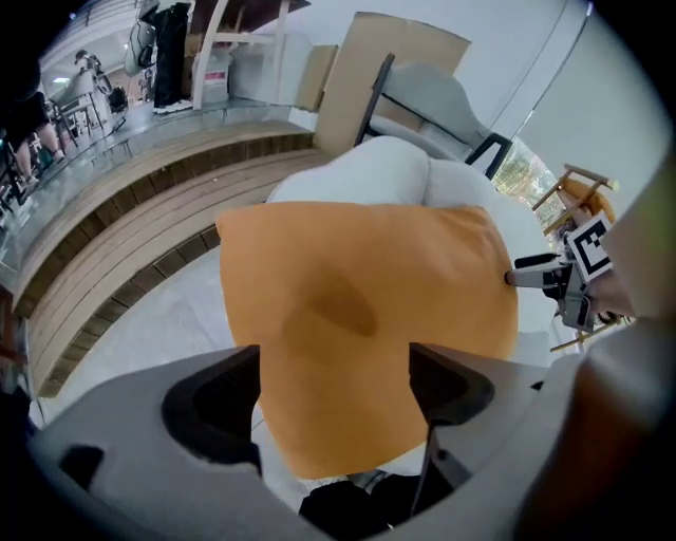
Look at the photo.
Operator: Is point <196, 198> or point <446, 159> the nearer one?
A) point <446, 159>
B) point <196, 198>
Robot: A
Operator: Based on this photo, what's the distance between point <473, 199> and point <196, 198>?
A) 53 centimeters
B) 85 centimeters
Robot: B
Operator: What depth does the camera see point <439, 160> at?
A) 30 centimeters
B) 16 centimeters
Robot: A
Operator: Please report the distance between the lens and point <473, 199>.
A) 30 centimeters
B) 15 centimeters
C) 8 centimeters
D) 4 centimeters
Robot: A
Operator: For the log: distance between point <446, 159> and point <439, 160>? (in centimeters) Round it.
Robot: 2 centimeters
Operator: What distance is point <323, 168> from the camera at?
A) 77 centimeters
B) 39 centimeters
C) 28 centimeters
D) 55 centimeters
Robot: C
